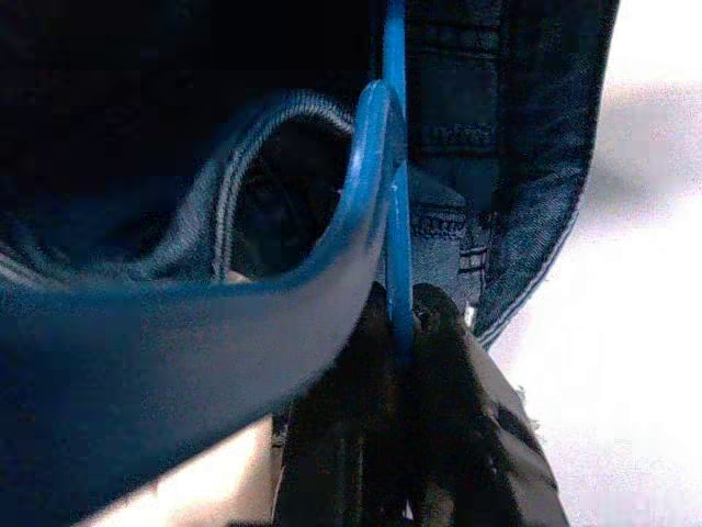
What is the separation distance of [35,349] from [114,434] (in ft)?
0.040

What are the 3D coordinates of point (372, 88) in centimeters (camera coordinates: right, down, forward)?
(0.3, -3.1, 7.9)

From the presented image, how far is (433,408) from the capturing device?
6.2 centimetres

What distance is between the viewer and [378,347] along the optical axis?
68mm

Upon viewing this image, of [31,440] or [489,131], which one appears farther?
[489,131]

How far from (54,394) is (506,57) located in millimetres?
161

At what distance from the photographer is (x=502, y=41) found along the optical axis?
15.2 centimetres

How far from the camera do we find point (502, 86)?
0.159 meters

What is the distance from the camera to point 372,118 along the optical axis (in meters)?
0.073

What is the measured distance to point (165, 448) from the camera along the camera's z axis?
0.053 meters

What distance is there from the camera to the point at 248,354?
0.201 feet

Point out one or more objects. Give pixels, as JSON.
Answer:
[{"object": "blue hanger", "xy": [386, 198]}]

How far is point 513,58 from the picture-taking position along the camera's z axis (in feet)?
0.507

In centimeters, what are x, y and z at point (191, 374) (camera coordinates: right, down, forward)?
(-2.0, 1.3, 5.4)

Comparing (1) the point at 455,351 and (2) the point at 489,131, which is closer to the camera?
(1) the point at 455,351

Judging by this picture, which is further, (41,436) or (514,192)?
(514,192)

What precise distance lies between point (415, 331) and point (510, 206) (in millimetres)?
109

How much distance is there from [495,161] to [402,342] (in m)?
0.114
